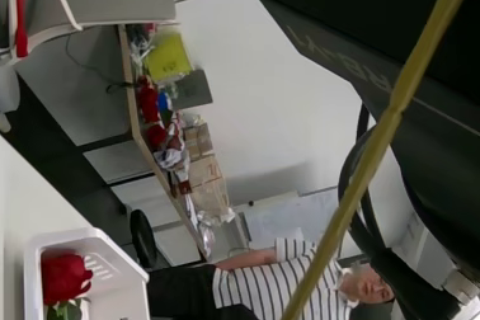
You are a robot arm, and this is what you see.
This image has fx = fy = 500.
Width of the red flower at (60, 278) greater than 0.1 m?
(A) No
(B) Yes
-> A
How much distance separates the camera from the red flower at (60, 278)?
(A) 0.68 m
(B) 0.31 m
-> A
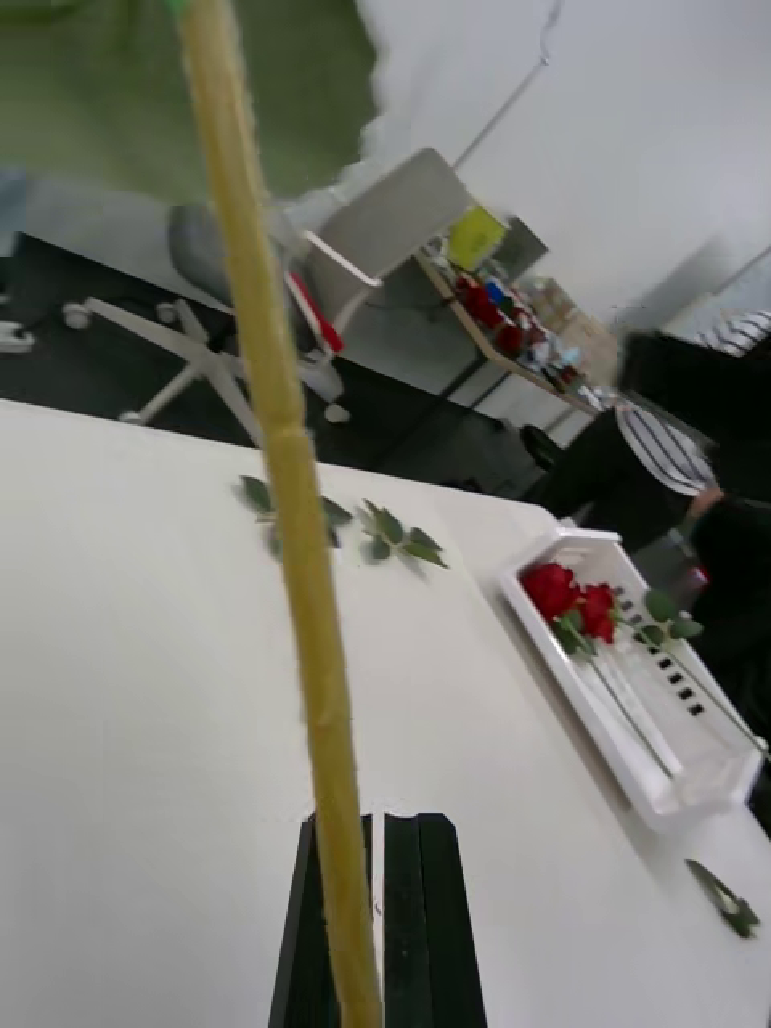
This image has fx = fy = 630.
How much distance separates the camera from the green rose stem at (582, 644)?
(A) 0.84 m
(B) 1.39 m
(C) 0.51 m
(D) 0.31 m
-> A
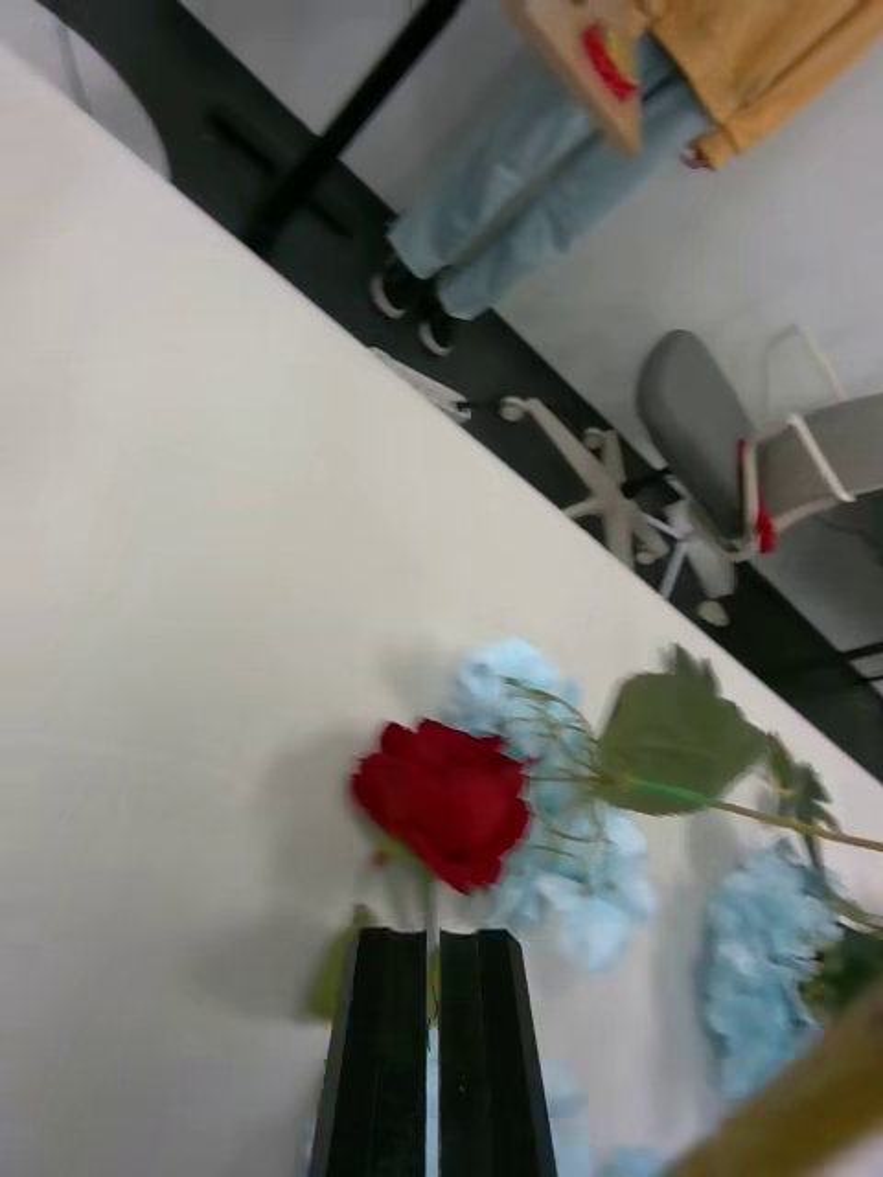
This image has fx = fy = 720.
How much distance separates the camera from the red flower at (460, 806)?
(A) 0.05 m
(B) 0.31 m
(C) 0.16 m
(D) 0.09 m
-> B
